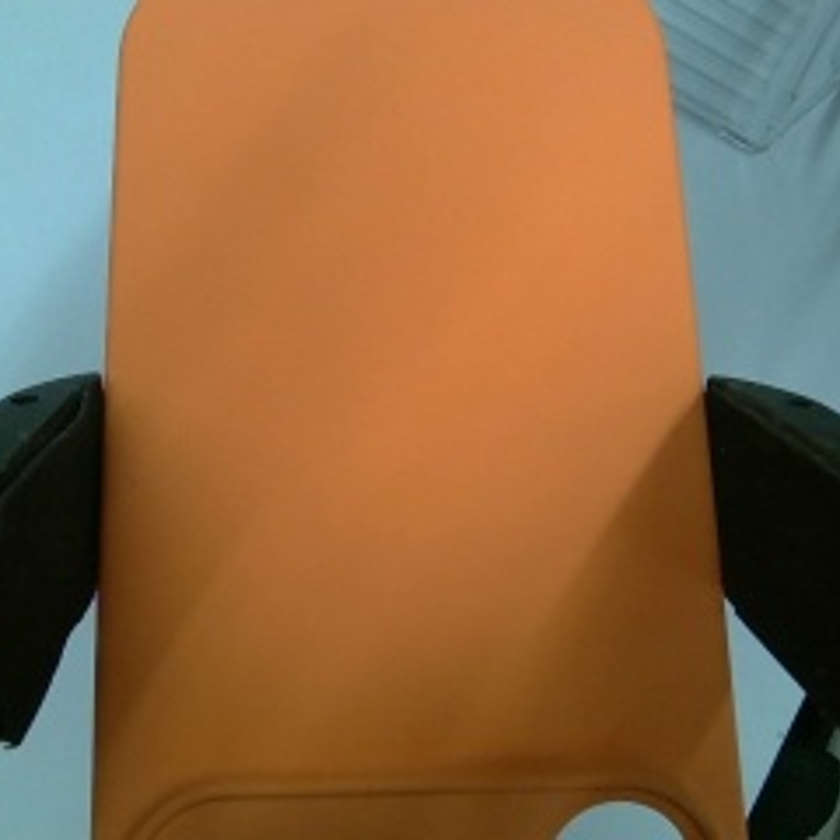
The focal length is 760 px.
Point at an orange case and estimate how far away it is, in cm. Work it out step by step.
Pixel: (411, 603)
Edges: (110, 420), (701, 420)
Apparent size = 701 - 110 = 591 px
Physical size ≈ 6.8 cm
Distance from the camera = focal length · physical size / apparent size = 760 · 6.8 / 591 = 8.7 cm
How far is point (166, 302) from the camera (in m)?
0.089
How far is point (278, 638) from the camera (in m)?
0.082
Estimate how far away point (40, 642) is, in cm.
7.6
